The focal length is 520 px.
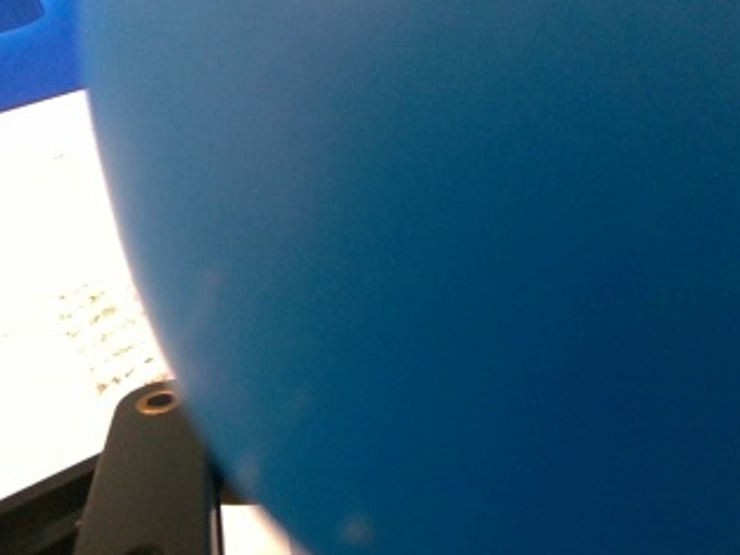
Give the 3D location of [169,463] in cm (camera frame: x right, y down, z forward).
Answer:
(-3.0, 2.8, 7.6)

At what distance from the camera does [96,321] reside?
0.208 metres

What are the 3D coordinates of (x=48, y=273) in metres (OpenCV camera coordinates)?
(-0.141, -0.002, 0.227)

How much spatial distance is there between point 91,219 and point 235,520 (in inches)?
6.82

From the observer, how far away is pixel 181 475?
0.073 meters

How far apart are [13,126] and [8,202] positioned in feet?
0.278

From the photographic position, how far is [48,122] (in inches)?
12.72

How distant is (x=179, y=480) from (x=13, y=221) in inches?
9.43

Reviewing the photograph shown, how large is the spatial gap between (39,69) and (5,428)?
258mm

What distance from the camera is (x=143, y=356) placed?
195 mm

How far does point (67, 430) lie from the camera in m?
0.174

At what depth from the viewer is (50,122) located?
1.060ft

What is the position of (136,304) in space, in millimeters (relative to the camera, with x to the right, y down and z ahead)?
(-96, 11, 214)

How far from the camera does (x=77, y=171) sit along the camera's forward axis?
0.930 ft

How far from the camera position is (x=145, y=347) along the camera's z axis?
199 mm

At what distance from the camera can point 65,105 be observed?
338 millimetres
